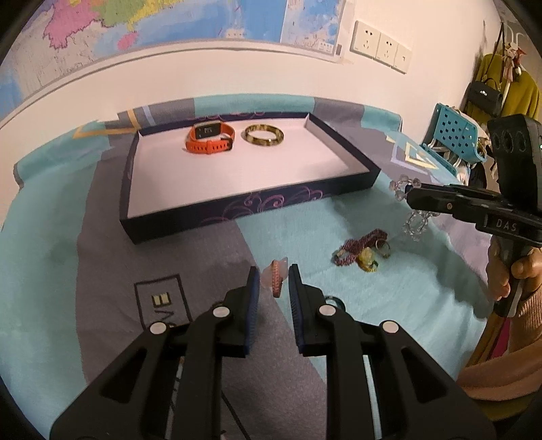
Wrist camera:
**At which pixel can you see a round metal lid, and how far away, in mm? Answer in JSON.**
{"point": null, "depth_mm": null}

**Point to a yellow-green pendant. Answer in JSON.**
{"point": [368, 264]}

